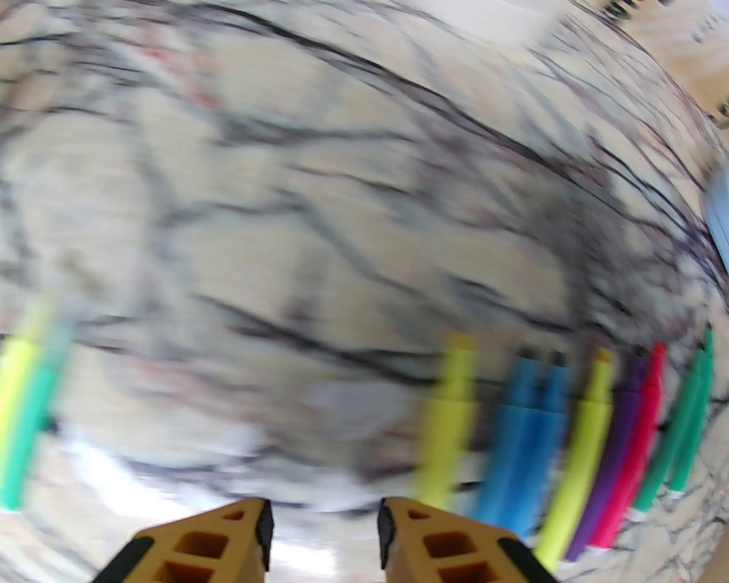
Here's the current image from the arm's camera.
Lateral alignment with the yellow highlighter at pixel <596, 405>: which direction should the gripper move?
Right.

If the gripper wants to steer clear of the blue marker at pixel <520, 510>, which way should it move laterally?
Left.

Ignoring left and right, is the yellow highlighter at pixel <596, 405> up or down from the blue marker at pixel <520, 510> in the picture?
Up.

